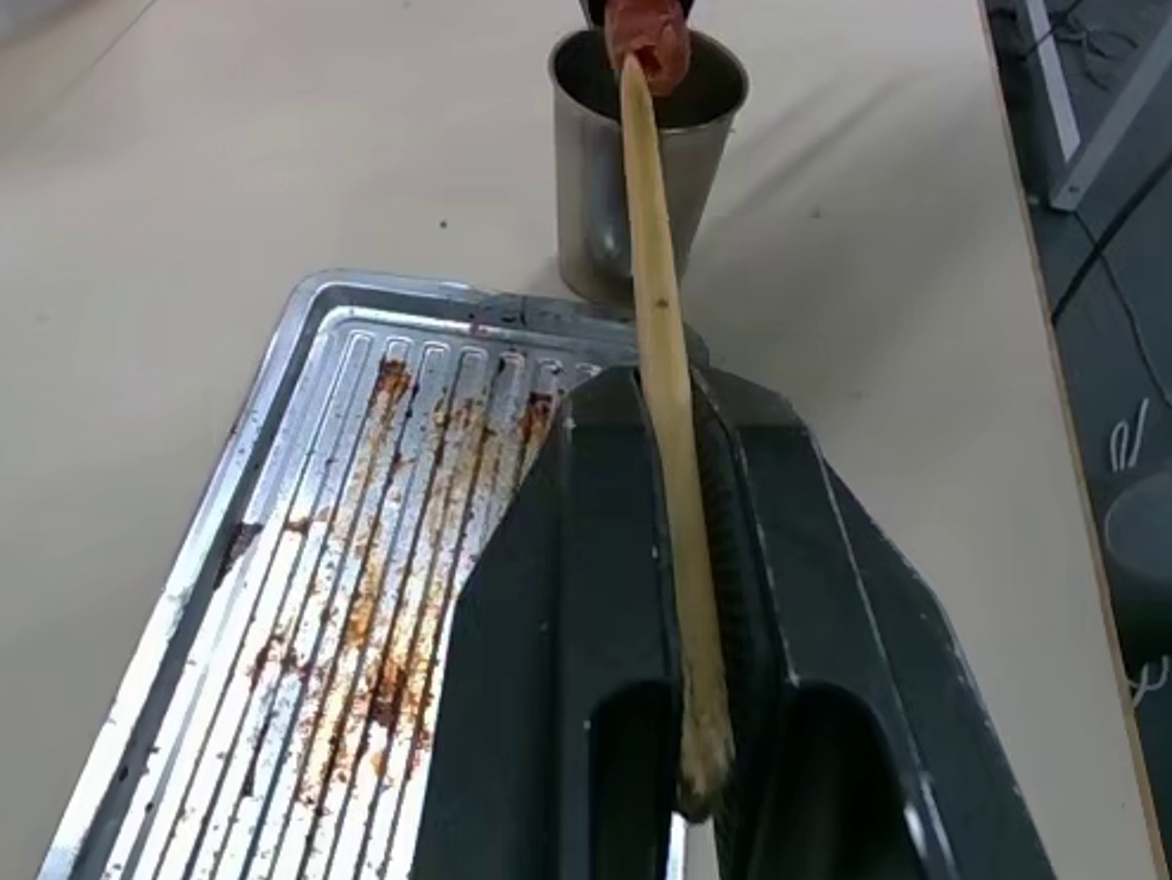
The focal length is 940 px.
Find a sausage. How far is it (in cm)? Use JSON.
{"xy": [646, 20], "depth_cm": 17.9}
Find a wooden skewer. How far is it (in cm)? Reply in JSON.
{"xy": [655, 288], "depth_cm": 10.0}
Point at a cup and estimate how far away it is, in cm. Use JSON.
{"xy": [587, 167], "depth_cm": 29.2}
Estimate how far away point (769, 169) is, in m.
0.383
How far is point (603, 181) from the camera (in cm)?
29.2
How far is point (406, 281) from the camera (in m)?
0.321
